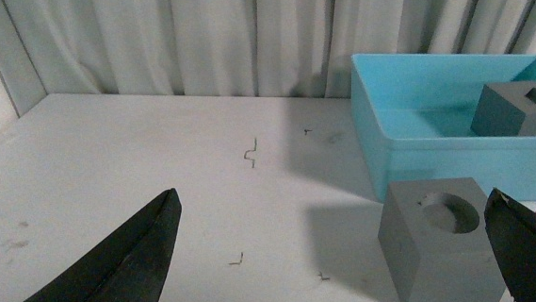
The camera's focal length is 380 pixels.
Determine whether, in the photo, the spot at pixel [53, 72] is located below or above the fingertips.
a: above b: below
a: above

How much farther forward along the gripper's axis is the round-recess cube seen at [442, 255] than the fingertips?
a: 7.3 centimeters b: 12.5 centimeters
b: 12.5 centimeters

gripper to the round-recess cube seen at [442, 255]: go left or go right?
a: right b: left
a: right

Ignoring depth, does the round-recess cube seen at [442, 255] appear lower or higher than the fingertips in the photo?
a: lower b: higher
a: lower

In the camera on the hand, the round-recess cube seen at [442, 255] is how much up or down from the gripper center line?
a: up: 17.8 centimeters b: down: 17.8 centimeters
b: down: 17.8 centimeters

